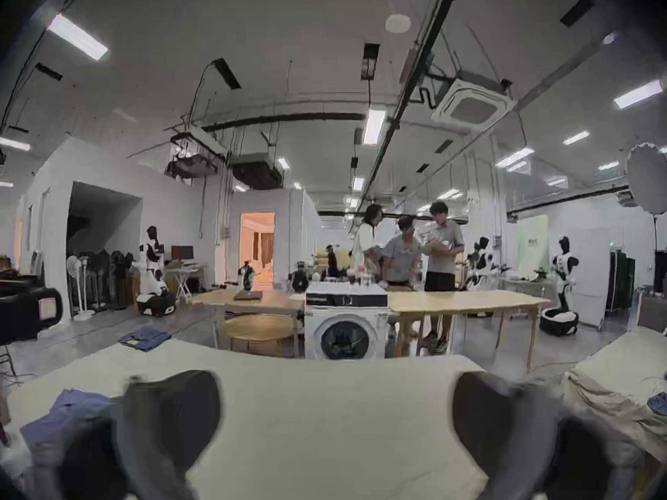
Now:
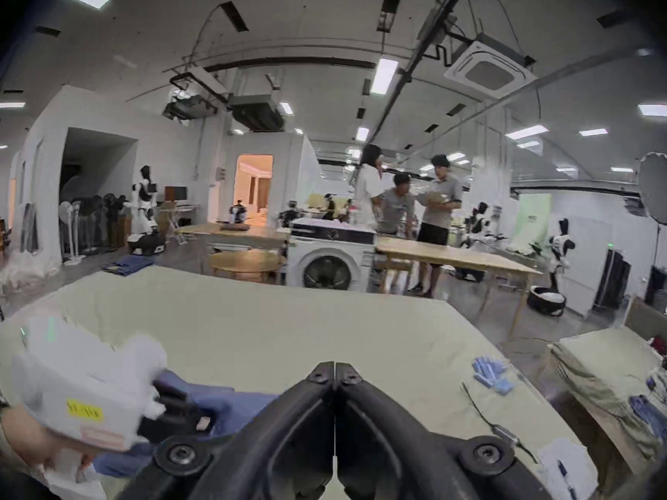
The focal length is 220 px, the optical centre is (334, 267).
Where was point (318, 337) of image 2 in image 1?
[351, 414]
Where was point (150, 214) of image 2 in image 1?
[159, 275]
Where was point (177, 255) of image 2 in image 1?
[188, 316]
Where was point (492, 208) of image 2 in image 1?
[492, 240]
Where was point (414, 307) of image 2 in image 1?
[434, 367]
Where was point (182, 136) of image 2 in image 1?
[185, 195]
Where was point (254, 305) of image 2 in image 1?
[283, 385]
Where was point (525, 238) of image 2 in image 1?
[529, 264]
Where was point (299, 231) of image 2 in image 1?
[314, 300]
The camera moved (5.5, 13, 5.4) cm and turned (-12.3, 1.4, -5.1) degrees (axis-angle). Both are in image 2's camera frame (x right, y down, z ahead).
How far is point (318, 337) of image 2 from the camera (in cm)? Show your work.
Same point in image 1: (351, 414)
Lens distortion: too large to triangulate
Depth by eye ≈ 68.4 cm
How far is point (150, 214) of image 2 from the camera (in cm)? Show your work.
Same point in image 1: (159, 275)
Lens distortion: too large to triangulate
Depth by eye ≈ 289.2 cm
